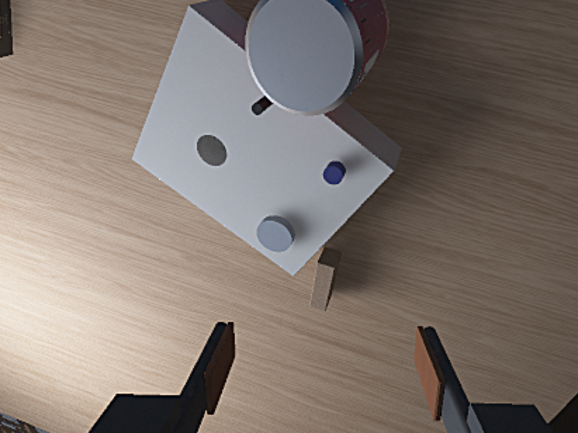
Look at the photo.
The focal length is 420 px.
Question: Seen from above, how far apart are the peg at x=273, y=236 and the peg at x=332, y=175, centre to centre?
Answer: 94 mm

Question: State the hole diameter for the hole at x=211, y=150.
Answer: 30 mm

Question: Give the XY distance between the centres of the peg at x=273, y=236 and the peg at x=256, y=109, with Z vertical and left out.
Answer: 131 mm

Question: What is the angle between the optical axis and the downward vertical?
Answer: 38 deg

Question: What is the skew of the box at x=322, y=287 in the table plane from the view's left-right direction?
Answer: 84 deg

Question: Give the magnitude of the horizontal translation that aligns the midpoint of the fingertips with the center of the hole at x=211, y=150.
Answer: 176 mm

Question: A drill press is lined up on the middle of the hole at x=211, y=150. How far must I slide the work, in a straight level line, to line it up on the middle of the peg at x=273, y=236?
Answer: 97 mm

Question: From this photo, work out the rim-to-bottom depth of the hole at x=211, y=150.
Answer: 33 mm

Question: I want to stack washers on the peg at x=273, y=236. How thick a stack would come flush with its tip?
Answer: 10 mm

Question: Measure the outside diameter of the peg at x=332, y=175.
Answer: 17 mm

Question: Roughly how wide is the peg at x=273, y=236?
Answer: 37 mm

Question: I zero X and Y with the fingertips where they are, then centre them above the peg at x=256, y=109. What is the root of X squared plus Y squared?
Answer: 106 mm

